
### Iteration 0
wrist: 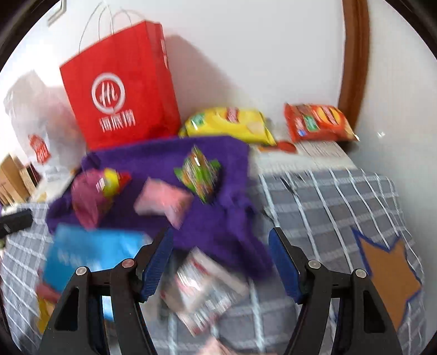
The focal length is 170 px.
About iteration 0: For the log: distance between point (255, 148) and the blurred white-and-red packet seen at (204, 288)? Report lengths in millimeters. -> 265

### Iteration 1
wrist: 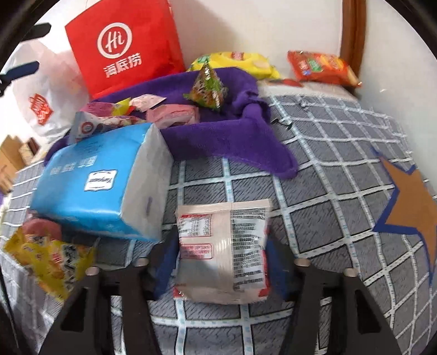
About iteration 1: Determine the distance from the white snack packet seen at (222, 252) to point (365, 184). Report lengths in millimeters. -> 155
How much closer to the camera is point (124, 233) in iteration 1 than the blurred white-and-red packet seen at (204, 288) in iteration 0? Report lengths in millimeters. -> 30

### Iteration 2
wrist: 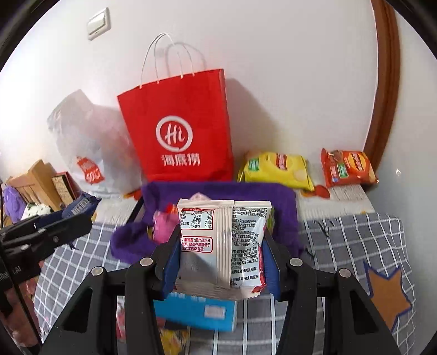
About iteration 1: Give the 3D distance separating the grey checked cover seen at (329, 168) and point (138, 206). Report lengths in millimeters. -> 167
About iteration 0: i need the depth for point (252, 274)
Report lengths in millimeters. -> 154
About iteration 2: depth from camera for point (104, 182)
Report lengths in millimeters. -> 402
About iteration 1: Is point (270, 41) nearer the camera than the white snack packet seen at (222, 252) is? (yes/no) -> No
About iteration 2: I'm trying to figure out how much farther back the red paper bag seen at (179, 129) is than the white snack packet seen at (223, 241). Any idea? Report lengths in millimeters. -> 247
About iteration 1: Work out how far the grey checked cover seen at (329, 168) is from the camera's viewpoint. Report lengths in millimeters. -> 143
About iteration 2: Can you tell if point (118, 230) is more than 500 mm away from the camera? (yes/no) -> No
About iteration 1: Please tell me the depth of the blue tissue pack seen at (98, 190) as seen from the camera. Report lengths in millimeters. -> 88
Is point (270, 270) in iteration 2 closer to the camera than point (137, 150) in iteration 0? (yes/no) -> Yes
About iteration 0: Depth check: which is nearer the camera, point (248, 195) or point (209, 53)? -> point (248, 195)
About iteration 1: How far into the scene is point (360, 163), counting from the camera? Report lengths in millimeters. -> 143
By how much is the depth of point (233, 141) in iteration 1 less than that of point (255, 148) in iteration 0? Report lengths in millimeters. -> 180
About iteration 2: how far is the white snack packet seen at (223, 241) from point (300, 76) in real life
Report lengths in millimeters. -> 424
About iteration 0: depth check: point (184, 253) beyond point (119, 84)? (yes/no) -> No
